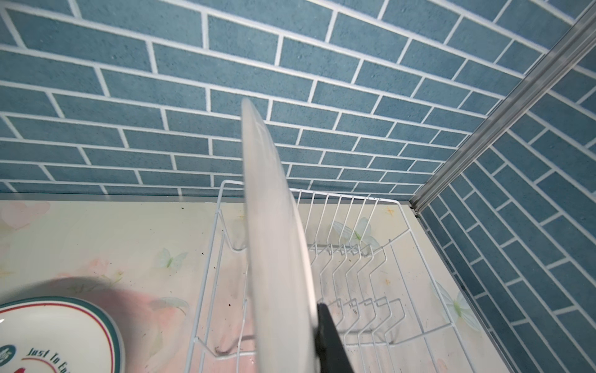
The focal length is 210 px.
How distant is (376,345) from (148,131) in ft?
1.615

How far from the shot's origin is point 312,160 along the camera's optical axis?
0.455 meters

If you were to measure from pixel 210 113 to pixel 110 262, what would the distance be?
0.264 m

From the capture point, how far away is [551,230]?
1.292ft

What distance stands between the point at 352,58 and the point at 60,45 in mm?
362

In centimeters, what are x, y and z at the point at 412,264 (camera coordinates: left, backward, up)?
(-25.1, -48.2, -14.8)

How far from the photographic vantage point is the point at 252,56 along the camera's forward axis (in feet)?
0.943

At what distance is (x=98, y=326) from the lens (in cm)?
24.7

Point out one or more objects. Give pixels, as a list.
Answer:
- white wire dish rack (354, 200)

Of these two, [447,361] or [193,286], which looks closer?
[193,286]

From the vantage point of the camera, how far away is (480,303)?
1.638 feet

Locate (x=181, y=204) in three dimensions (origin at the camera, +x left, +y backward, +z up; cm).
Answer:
(24.0, -41.3, -1.7)

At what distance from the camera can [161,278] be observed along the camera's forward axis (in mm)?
326

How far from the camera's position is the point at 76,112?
0.293 m

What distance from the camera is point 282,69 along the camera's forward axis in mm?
309

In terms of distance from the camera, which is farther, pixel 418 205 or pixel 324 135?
pixel 418 205

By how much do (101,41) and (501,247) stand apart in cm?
76.3

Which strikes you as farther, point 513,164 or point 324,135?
point 513,164
